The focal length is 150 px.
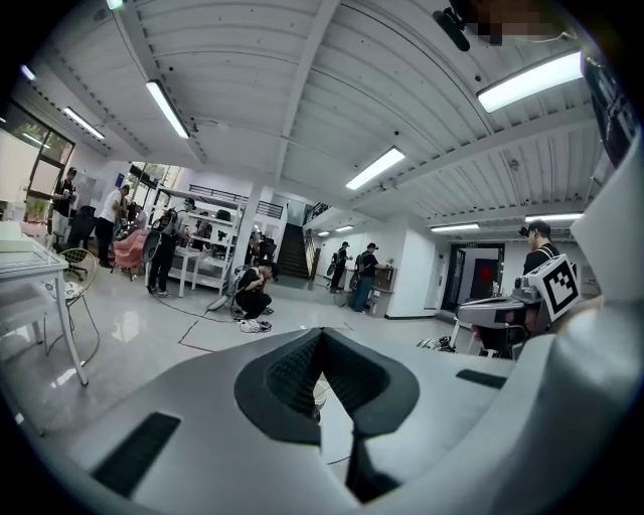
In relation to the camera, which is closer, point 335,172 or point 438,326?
point 335,172

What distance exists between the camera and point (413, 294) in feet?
12.15

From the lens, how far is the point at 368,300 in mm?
3865

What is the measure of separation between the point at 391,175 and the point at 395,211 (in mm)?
1626

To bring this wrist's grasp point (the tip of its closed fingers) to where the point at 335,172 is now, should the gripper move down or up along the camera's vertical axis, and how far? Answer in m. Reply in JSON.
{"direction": "up", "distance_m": 1.734}

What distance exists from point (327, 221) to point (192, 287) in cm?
449.2

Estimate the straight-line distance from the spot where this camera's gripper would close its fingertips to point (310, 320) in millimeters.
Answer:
2776

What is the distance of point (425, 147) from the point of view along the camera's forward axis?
1.56 metres

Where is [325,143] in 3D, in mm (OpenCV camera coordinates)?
(103, -1766, 2070)

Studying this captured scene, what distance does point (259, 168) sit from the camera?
318.5 centimetres

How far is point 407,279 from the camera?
11.832 feet

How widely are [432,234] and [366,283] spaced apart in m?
2.61

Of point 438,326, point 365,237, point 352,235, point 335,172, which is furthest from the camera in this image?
point 352,235

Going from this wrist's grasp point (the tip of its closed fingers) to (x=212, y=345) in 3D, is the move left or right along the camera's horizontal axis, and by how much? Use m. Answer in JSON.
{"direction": "left", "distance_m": 1.103}

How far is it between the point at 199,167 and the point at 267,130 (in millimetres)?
2330

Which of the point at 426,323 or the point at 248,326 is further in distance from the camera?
the point at 426,323

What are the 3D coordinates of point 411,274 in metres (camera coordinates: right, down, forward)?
(2.460, 0.522, 3.655)

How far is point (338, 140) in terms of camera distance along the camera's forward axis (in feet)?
6.39

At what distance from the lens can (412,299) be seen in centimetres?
370.1

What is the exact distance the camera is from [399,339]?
2328 millimetres

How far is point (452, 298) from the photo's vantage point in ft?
13.89

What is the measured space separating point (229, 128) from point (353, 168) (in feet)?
6.93

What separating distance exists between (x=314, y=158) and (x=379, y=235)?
2.96m

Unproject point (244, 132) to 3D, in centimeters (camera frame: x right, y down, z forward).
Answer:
(-126.7, -207.5, 197.9)

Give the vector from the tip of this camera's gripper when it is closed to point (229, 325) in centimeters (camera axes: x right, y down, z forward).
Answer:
(-119.0, 88.9, 161.8)

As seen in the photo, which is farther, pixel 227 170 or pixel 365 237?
pixel 365 237

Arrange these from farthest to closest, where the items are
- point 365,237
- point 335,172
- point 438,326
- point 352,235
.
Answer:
point 352,235, point 365,237, point 438,326, point 335,172
